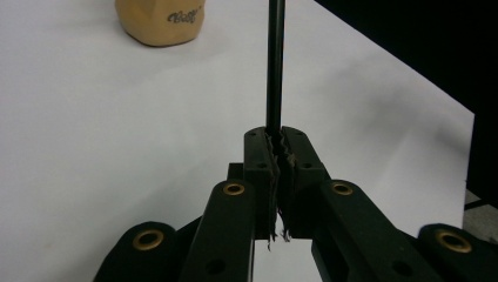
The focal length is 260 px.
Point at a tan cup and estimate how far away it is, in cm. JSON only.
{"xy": [161, 21], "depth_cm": 22.5}
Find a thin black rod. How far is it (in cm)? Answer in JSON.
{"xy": [271, 122], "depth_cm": 10.9}
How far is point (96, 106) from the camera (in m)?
0.184
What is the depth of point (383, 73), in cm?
40.0
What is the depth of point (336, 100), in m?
0.301
